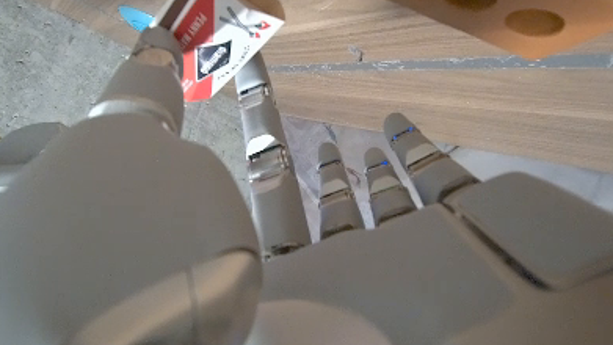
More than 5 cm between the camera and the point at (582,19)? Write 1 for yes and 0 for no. 1
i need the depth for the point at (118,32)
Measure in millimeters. around 631 mm
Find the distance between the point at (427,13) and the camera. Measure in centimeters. around 15.8 cm
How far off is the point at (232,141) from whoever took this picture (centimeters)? around 98.3 cm
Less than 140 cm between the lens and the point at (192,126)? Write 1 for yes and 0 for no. 1
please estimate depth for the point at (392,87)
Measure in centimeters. around 39.3 cm
